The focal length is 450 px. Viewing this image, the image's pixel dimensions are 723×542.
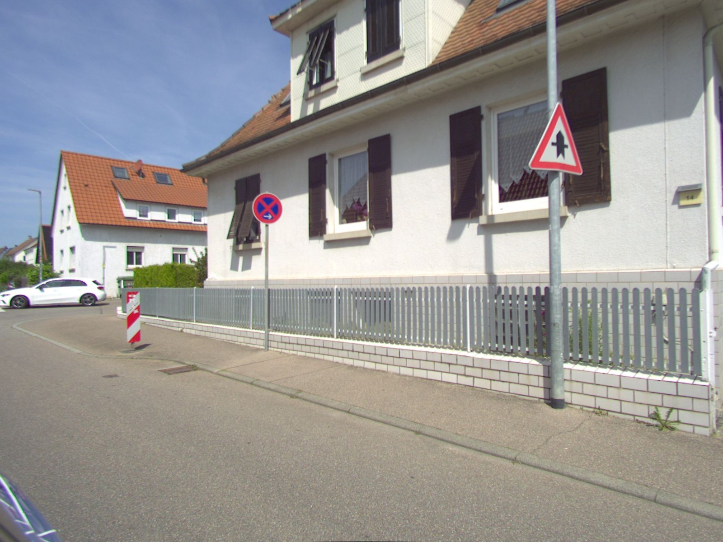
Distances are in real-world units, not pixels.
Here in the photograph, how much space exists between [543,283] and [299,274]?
5.39 m

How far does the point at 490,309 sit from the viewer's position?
18.9ft

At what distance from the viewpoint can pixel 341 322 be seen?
360 inches

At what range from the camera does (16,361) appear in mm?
8368

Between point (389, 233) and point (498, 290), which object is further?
point (389, 233)

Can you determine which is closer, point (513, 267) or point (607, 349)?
point (607, 349)

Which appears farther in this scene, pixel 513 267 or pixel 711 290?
pixel 513 267

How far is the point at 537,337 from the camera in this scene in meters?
6.11

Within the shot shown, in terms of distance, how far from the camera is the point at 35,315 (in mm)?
18576

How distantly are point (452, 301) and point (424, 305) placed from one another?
1469 mm

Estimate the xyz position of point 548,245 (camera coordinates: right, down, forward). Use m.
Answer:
(2.58, -0.35, 6.17)

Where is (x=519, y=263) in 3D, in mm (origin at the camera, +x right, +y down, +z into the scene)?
(2276, -106, 6467)

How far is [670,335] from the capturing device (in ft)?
16.8

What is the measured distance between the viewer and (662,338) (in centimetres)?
520

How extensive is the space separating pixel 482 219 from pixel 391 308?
2.05 metres

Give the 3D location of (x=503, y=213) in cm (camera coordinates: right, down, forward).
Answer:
(209, -82, 659)

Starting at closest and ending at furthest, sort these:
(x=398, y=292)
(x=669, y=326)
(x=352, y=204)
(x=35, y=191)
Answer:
(x=669, y=326) < (x=398, y=292) < (x=352, y=204) < (x=35, y=191)

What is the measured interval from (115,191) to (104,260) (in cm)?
539

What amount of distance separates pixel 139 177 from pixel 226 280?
2517 cm

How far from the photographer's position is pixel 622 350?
17.6 feet

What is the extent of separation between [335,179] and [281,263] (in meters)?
2.36

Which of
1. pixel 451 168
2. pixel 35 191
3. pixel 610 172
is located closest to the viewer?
pixel 610 172

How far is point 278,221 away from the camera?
8.85 m
